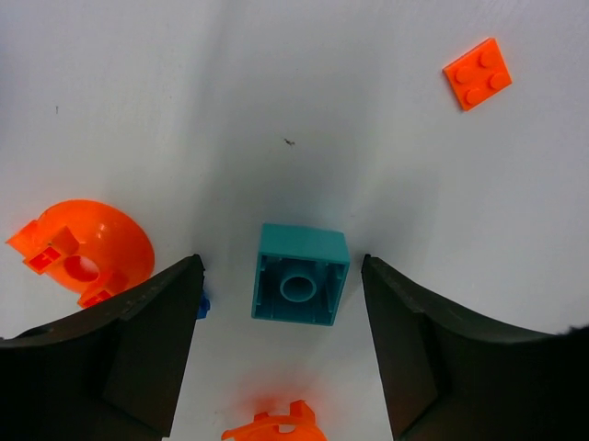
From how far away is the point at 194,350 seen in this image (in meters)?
0.178

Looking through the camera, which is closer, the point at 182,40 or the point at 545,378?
the point at 545,378

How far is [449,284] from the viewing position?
156 millimetres

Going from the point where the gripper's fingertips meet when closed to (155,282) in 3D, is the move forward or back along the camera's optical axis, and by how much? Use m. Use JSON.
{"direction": "back", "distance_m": 0.036}

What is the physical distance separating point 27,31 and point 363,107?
10.5cm

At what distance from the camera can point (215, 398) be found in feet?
0.646

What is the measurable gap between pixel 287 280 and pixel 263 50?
77mm

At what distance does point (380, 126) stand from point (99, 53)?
0.092 m

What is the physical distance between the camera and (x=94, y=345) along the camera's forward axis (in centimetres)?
7.2

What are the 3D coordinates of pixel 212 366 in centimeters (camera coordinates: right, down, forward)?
(-4.4, 7.4, 18.4)

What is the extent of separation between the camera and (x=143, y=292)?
103 millimetres

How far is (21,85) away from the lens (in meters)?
0.115

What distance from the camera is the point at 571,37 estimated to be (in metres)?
0.108

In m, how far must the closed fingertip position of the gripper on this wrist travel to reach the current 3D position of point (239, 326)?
0.042

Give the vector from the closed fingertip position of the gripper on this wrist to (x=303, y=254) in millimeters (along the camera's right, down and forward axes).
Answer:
(9, -7, -27)

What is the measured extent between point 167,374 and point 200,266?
0.153 feet

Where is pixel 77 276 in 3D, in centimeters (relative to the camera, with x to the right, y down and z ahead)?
(-8.7, 2.2, 14.1)

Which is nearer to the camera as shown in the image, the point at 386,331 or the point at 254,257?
the point at 386,331

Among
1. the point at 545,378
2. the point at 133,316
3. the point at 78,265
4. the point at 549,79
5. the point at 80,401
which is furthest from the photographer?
the point at 78,265

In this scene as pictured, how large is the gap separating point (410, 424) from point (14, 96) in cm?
15.5

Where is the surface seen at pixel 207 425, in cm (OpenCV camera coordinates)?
(-5.3, 12.1, 21.0)

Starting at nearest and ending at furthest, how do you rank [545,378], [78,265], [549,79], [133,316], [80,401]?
[545,378] < [80,401] < [133,316] < [549,79] < [78,265]

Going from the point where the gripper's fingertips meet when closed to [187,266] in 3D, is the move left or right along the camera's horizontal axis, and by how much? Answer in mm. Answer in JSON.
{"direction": "left", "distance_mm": 34}

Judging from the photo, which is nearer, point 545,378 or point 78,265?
point 545,378

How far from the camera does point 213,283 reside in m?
0.156

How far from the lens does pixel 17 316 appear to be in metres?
0.166

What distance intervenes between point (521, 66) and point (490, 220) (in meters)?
0.056
